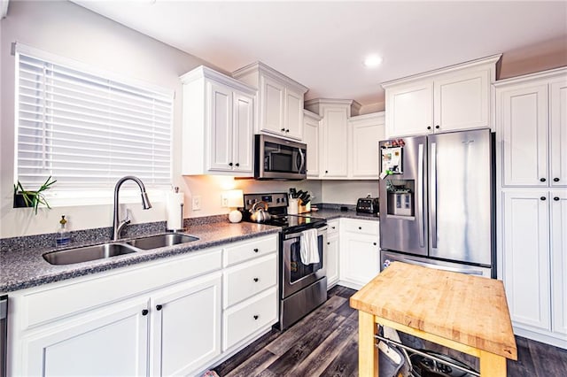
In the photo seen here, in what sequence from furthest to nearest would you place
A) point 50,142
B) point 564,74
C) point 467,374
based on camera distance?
point 564,74 > point 50,142 > point 467,374

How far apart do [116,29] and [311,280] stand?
262cm

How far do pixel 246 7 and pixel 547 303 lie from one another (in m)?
3.18

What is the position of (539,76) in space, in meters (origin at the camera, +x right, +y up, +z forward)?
(2.08, 0.91, 2.10)

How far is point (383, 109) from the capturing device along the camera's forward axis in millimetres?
3549

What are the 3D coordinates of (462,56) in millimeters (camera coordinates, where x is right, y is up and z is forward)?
(1562, 1159, 2260)

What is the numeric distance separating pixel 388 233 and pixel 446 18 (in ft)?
6.05

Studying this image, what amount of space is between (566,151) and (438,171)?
88 centimetres

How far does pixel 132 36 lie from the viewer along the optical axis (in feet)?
6.31

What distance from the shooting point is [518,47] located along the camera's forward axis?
2.13m

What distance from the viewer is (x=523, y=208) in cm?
217

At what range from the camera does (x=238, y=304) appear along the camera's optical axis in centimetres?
190

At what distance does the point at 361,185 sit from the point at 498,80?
5.91 feet

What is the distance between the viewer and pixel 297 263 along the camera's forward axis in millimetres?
2406

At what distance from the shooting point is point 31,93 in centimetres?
152

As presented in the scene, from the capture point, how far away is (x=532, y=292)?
2.13 metres

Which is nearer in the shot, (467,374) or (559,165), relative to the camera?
(467,374)

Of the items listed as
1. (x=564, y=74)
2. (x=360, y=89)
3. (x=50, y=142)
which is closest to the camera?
(x=50, y=142)

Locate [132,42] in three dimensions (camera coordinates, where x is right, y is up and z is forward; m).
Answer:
(-1.13, 1.09, 1.92)

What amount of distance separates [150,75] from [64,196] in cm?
108

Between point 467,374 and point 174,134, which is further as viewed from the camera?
point 174,134

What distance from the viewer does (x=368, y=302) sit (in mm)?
1048

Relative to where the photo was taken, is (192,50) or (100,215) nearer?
(100,215)
